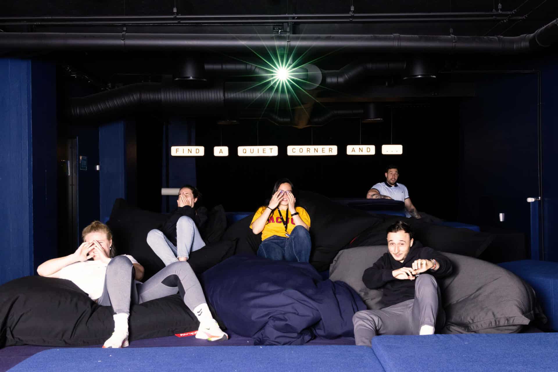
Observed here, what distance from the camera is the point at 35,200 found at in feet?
17.0

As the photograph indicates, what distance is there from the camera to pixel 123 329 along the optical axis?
2219 mm

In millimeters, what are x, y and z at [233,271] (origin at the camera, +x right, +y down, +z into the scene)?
(-295, 560, 2766)

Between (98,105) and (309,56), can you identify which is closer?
(309,56)

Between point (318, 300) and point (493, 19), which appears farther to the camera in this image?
point (493, 19)

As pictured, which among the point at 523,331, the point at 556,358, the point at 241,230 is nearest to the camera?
the point at 556,358

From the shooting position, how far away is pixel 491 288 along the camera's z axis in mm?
2346

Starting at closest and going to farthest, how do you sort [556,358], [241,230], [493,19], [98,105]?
[556,358] < [241,230] < [493,19] < [98,105]

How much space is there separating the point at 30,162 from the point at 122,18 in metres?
2.10

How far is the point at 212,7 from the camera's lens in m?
5.16

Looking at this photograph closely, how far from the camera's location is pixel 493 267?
245 centimetres

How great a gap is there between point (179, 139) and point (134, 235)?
8.18 m

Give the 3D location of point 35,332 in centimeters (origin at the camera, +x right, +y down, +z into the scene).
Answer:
(-128, 77, 223)

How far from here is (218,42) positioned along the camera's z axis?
4746 millimetres

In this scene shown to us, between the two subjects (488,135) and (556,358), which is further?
(488,135)

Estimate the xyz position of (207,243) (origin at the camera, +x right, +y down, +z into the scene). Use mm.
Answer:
(-616, 498, 3680)

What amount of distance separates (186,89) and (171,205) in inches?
202

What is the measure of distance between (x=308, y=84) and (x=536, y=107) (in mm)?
3151

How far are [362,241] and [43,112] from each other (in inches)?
178

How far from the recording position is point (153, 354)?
4.92ft

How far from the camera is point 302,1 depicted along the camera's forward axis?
196 inches

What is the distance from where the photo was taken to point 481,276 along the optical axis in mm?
2453

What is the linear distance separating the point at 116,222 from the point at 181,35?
2.31m
